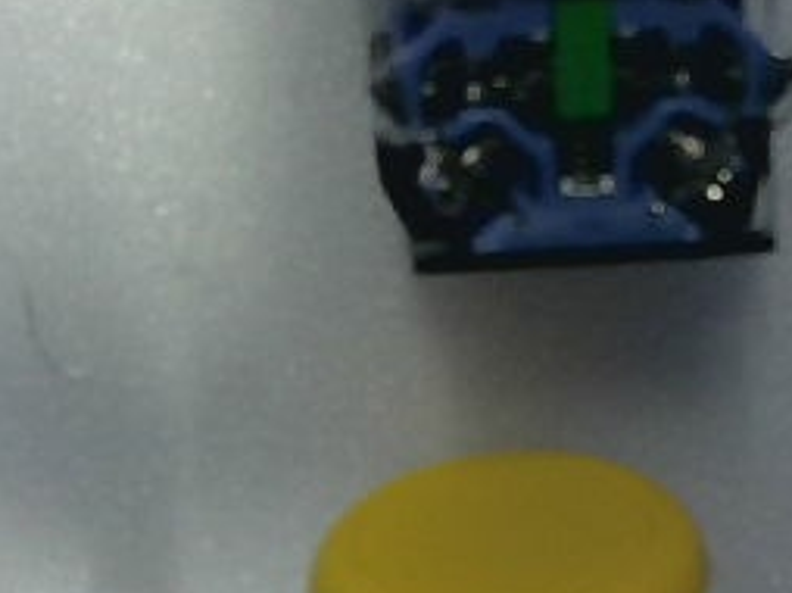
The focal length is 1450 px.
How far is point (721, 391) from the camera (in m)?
0.161
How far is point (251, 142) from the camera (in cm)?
15.5
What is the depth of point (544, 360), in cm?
16.0
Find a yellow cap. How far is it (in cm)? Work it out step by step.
Pixel: (497, 575)
Edge pixels: (313, 575), (706, 575)
Size in pixels = 706 - 313 = 393 px
Actual size ~ 3.8 cm
Depth = focal length * actual size / size in pixels = 1450 * 3.8 / 393 = 14.0 cm
